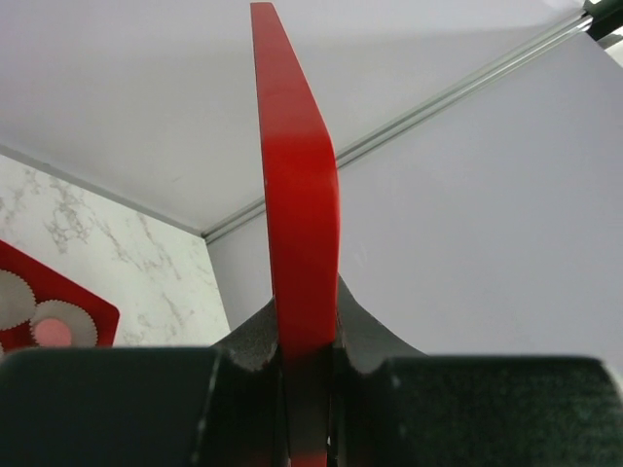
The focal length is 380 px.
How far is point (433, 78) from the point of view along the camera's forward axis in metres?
0.774

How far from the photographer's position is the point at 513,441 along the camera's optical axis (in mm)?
30

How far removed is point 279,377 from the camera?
72mm

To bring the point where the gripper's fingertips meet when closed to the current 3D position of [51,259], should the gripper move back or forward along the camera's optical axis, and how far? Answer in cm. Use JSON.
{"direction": "forward", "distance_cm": 35.3}

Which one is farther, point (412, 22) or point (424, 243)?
point (424, 243)

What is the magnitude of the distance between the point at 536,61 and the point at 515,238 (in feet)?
1.276

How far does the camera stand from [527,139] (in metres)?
0.754

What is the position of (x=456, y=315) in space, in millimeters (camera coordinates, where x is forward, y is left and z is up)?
(711, -259, -151)

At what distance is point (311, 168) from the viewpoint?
6.3 centimetres

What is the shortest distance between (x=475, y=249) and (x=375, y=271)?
0.199m

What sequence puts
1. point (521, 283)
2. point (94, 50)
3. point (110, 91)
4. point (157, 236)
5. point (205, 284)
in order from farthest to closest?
point (205, 284) > point (157, 236) > point (521, 283) > point (110, 91) > point (94, 50)

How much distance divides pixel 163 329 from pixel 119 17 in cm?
45.3

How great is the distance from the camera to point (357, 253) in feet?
2.658

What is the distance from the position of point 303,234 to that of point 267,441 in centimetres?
3.6

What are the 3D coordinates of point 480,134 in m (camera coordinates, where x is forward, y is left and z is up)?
(0.789, -0.339, 0.208)

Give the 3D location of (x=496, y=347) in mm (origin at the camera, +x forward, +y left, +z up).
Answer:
(673, -319, -201)

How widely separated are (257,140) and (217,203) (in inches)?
7.94

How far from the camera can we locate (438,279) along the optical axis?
739mm

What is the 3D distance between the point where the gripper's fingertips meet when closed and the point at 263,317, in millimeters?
51

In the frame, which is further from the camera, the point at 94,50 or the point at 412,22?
the point at 412,22

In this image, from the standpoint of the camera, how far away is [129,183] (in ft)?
2.263

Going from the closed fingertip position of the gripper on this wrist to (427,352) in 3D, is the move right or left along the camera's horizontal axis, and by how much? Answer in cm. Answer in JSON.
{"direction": "right", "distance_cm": 20.8}

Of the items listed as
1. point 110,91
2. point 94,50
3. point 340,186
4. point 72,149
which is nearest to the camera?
point 94,50

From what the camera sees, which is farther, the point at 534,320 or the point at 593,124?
the point at 593,124

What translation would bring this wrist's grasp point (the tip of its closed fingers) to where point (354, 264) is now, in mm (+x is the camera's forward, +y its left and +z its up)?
(657, -81, -43)

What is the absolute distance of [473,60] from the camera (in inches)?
30.49

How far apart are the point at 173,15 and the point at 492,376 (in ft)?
1.821
